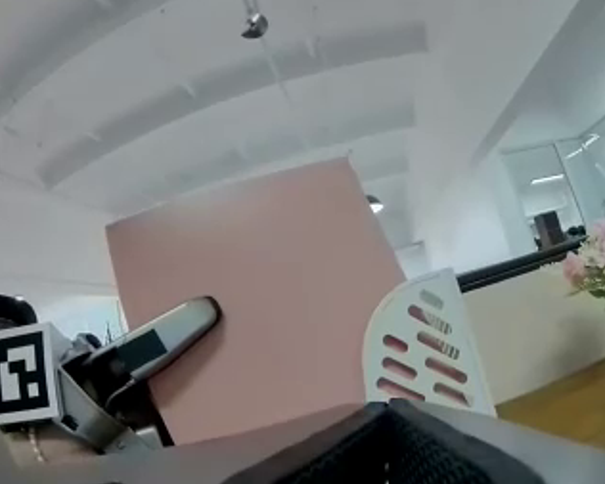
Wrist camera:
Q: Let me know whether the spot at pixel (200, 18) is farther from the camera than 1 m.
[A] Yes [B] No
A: [A]
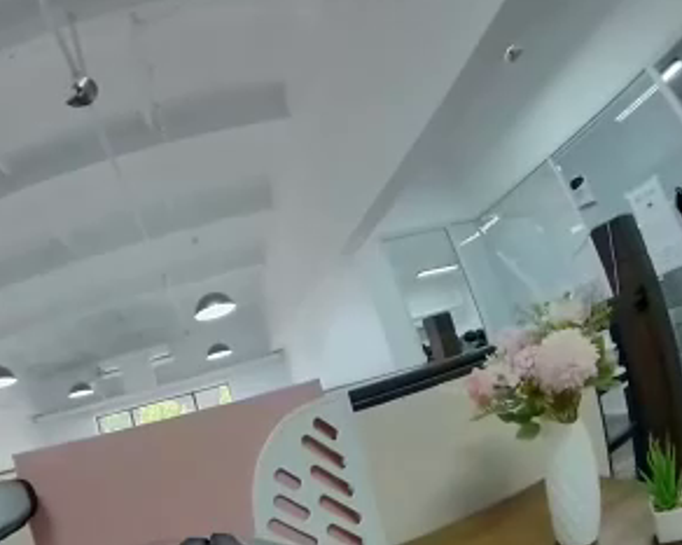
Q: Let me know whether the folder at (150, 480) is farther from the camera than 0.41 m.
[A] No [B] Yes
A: [A]
